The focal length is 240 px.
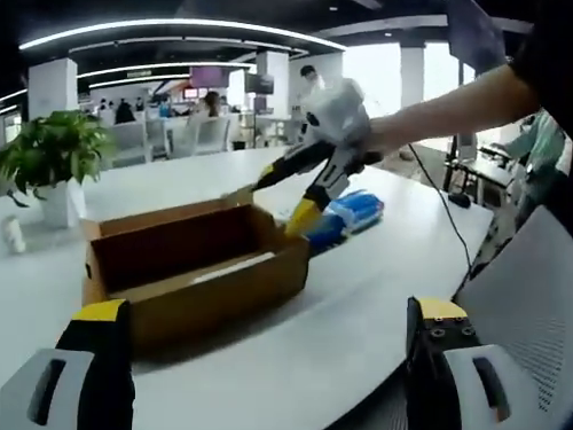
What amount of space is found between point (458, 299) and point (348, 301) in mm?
198

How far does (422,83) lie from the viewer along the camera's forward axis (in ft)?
12.536

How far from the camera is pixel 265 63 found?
5.663 m

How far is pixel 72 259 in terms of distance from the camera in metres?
0.342

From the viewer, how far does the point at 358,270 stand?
40.6 centimetres

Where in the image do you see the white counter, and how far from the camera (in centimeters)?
(337, 333), 28.6 centimeters

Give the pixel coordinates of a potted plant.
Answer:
[52, 161]

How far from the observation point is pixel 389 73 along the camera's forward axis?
4.283 metres

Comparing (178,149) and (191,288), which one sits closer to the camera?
(191,288)

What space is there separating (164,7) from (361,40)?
14.178 feet

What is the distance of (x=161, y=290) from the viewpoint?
32.4cm

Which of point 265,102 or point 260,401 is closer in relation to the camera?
point 260,401

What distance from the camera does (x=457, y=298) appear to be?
31.5 centimetres

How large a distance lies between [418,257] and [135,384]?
1.671ft

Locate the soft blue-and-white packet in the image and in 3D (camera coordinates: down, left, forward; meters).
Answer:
(345,213), at (-0.002, -0.124, 0.499)

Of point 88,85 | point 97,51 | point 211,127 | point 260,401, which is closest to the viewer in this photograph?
point 260,401

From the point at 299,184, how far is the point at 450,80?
471.3cm

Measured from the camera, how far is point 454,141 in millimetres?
898

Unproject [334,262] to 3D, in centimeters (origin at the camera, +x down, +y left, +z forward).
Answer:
(8.5, -8.6, 42.5)

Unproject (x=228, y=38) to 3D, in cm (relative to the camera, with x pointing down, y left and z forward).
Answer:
(-418.5, 130.4, 453.3)
